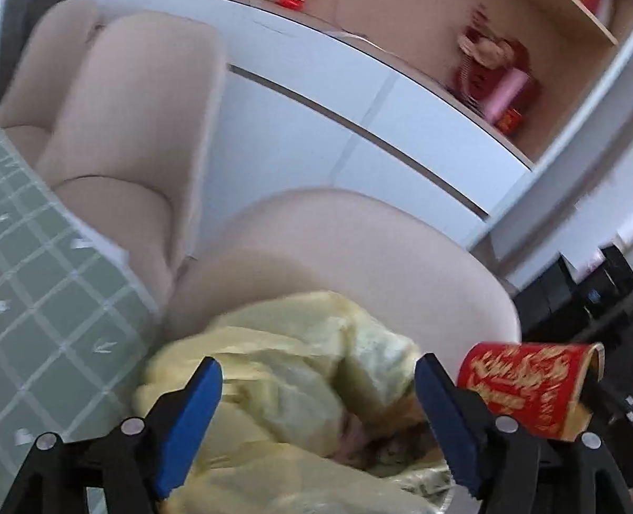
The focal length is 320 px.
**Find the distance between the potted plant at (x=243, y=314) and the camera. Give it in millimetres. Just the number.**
not in view

